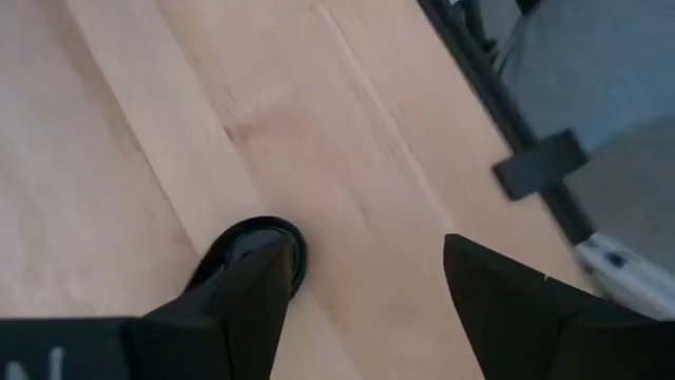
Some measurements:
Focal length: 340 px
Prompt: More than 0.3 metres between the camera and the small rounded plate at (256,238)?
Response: no

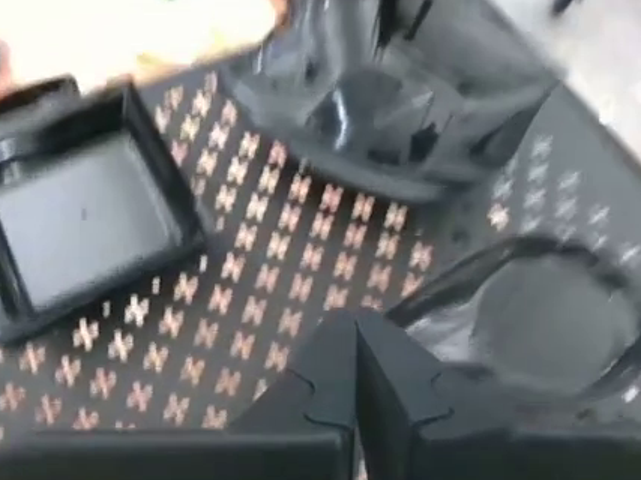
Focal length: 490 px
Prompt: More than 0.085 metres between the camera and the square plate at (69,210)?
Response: yes

